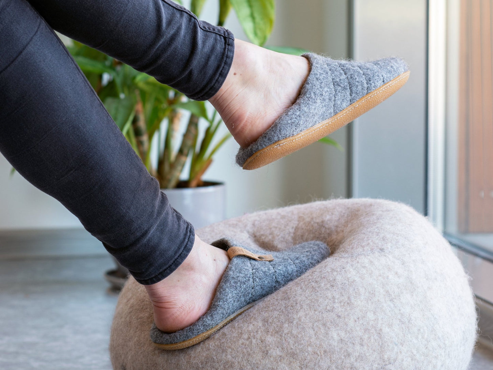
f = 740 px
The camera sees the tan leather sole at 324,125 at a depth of 37 in.
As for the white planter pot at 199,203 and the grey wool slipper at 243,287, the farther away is the white planter pot.
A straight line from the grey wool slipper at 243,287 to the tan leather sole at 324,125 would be 9 in long.
